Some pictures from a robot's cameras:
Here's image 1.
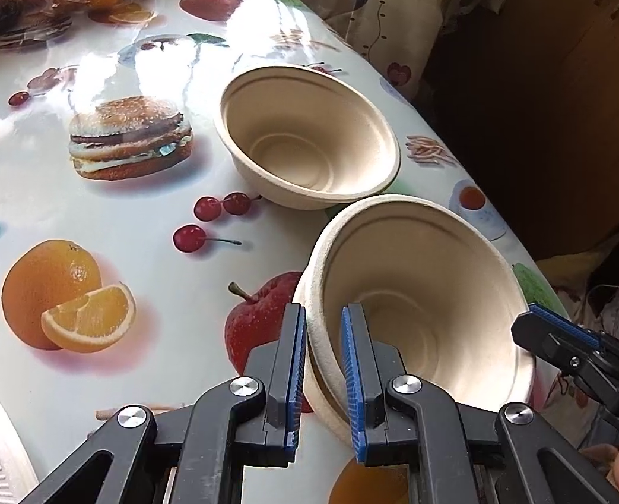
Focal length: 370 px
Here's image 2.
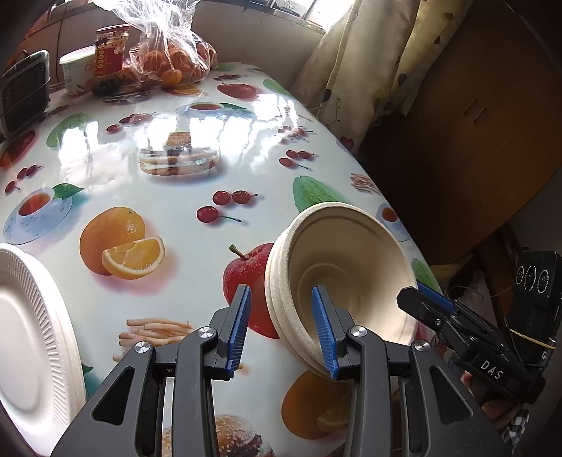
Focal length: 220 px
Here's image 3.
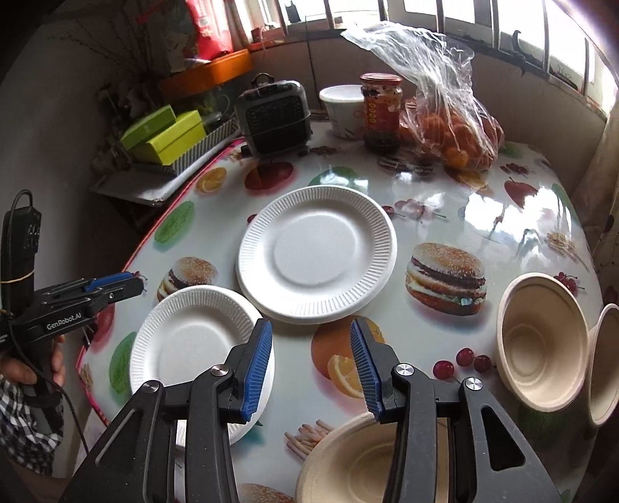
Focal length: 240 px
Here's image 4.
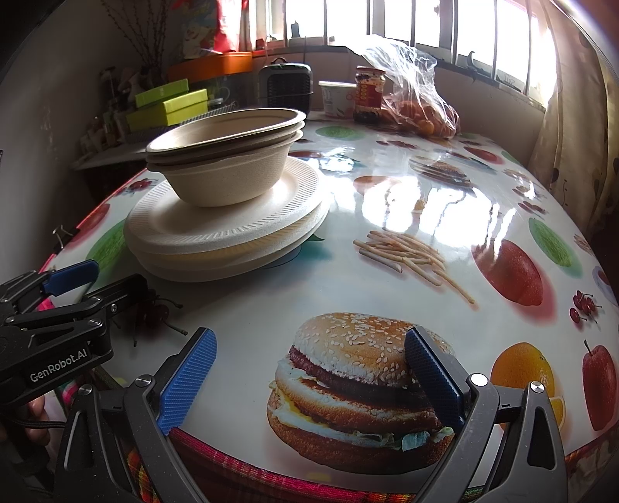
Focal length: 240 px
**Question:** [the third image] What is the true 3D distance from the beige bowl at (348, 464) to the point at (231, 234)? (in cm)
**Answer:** Roughly 29.4 centimeters.

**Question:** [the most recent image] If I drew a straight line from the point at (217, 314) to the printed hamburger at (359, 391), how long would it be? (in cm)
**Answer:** Roughly 8.7 centimeters.

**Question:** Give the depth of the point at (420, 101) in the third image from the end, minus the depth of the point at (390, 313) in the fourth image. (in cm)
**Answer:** 53.1 centimeters.

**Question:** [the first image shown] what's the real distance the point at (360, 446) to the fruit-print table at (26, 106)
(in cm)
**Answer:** Roughly 31.0 centimeters.

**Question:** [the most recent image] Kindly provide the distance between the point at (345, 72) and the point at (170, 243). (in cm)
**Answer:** Roughly 78.5 centimeters.

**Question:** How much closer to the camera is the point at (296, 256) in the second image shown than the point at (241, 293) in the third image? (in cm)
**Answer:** 9.4 centimeters.

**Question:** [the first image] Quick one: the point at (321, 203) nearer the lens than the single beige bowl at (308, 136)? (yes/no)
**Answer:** Yes.

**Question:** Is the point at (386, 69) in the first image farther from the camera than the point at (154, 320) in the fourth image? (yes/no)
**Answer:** Yes.

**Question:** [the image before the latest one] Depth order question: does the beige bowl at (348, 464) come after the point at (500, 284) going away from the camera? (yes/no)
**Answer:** No.

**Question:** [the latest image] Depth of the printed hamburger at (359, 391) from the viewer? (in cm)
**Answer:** Roughly 9.4 centimeters.

